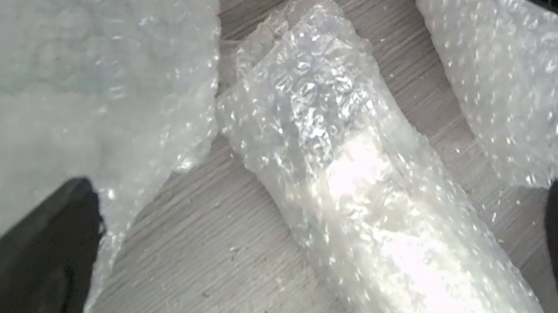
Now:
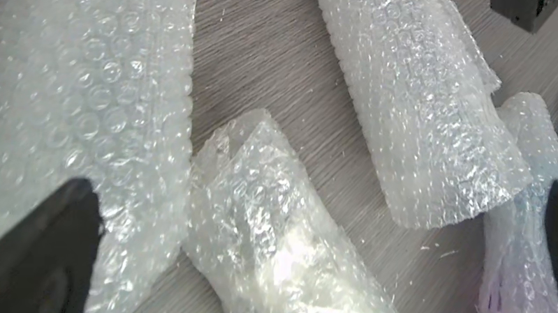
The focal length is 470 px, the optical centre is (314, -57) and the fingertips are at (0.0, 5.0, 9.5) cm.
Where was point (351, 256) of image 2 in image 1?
[435, 174]
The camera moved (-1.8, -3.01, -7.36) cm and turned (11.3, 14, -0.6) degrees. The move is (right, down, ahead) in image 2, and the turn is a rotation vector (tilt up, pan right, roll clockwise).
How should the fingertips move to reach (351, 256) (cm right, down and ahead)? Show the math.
In image 1: (435, 174)
Lens distortion: small, but non-square pixels can throw off triangulation
Depth ≈ 26.8 cm
Right of the camera ≈ 2.1 cm
Down from the camera ≈ 16.9 cm
From the fingertips = (right, down, depth) - fingertips = (2.1, 16.9, 26.8) - (0.0, 5.0, 9.5) = (2.1, 11.9, 17.3) cm
Between the fingers? no
